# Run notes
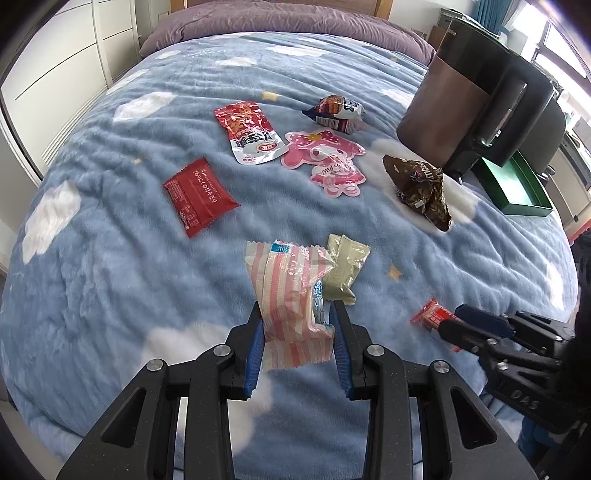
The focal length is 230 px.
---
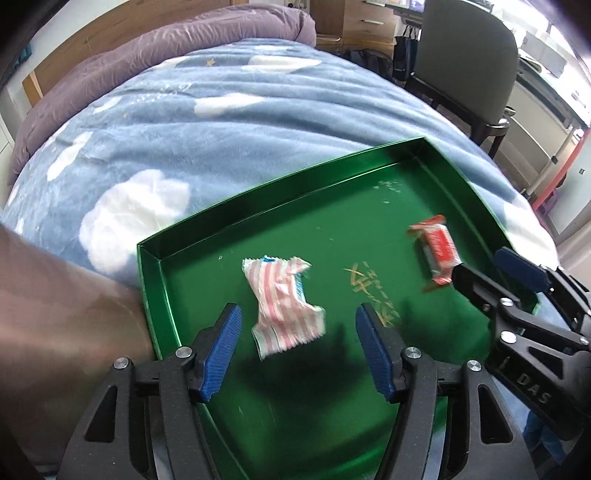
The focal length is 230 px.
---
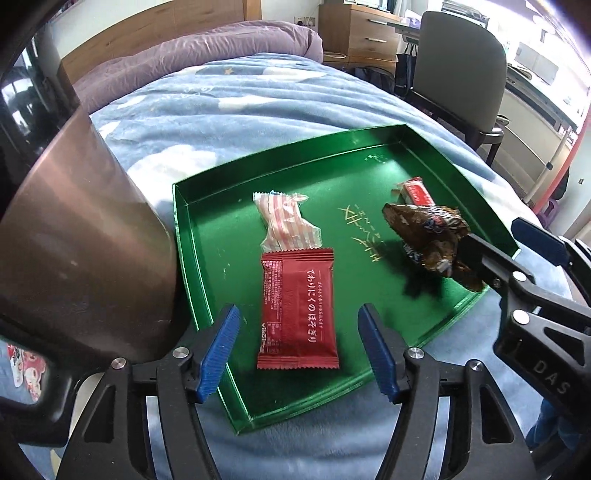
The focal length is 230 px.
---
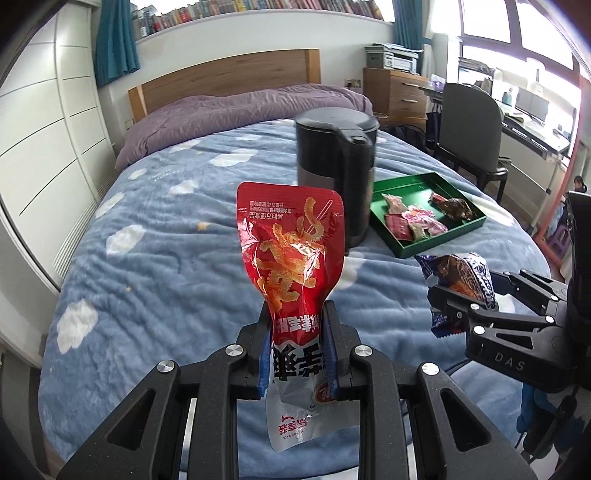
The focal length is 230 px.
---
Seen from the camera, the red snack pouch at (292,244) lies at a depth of 11.9 cm.
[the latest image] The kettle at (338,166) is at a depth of 29.8 cm.
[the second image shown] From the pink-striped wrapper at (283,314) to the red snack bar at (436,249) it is 12.9 cm.
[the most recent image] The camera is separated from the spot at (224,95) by 139.5 cm.
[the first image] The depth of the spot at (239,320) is 16.7 cm.
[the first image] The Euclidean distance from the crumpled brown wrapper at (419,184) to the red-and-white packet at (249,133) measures 21.0 cm.
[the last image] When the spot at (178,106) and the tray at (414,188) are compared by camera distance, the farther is the spot at (178,106).
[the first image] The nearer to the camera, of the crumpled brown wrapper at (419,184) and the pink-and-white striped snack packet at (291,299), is the pink-and-white striped snack packet.
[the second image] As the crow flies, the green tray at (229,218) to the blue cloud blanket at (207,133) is 14.0 cm.
